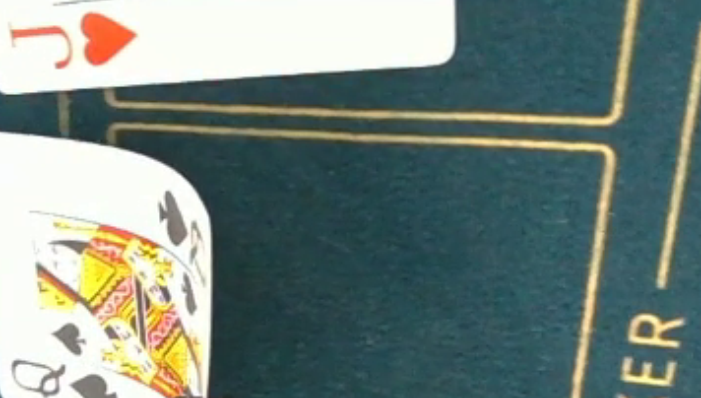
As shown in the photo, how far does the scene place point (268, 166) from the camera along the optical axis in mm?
154

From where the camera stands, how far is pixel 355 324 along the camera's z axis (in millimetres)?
158

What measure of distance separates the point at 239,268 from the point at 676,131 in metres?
0.08

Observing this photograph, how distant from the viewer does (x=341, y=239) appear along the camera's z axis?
155 millimetres

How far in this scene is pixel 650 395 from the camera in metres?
0.15

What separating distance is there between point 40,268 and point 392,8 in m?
0.09

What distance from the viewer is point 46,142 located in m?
0.16

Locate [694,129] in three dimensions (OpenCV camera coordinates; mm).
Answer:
(51, -10, 138)

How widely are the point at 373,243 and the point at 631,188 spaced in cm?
4.2

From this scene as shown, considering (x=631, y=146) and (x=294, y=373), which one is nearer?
(x=631, y=146)

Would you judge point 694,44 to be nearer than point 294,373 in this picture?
Yes

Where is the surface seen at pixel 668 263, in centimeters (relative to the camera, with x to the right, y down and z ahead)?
(5.0, 1.1, 14.3)

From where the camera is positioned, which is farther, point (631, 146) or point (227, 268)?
point (227, 268)

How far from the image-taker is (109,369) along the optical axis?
0.17 m

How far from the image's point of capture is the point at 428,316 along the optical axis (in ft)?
0.51

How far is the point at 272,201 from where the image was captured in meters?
0.16

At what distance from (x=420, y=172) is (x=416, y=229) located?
1.0cm

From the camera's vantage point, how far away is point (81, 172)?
0.16 meters

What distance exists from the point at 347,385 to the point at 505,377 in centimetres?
2.9

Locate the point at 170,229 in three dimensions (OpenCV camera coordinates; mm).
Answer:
(-34, 6, 158)
